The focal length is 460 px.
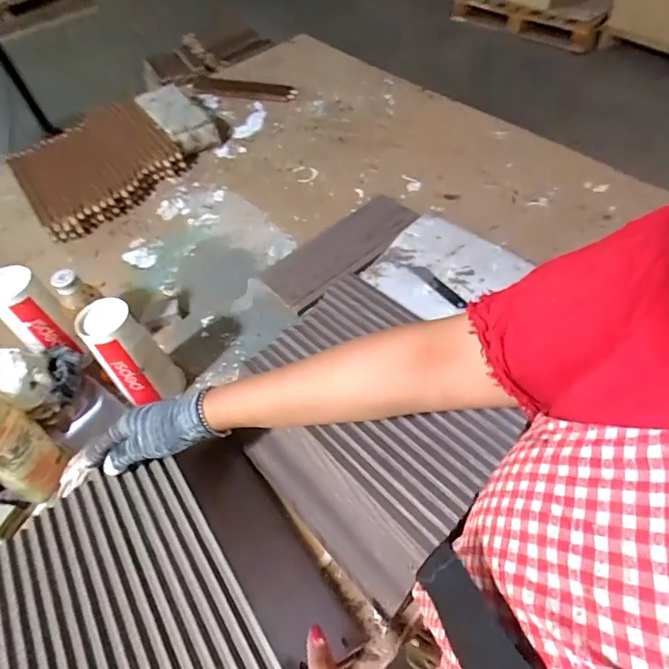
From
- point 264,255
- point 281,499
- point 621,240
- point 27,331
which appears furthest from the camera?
point 264,255

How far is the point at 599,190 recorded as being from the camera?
843mm

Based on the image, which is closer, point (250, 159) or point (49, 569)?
point (49, 569)

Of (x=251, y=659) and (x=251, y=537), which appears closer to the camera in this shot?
(x=251, y=659)

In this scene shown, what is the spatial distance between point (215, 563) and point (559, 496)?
0.337 meters

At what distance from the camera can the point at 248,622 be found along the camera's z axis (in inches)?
15.44

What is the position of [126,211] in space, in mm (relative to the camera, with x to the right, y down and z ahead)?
(-430, -253, 946)

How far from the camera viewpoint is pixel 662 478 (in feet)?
0.566

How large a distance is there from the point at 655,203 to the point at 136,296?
94.7cm

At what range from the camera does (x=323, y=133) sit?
1.076 metres

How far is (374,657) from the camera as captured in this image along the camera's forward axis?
1.459 feet

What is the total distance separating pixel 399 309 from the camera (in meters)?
0.602

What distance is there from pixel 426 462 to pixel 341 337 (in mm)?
198

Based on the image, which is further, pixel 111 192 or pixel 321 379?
pixel 111 192

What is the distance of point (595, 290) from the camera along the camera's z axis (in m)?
0.250

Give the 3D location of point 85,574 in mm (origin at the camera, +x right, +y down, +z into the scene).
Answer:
(-246, 236, 452)

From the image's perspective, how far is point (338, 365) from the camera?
40.3 centimetres

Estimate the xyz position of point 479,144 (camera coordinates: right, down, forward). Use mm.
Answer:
(308, -403, 974)

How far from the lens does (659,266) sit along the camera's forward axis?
0.689 ft

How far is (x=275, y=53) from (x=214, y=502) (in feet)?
4.157

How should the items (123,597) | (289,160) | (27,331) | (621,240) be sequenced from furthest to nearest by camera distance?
(289,160)
(27,331)
(123,597)
(621,240)

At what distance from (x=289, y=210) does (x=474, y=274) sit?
1.452 feet

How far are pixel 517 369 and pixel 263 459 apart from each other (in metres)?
0.364
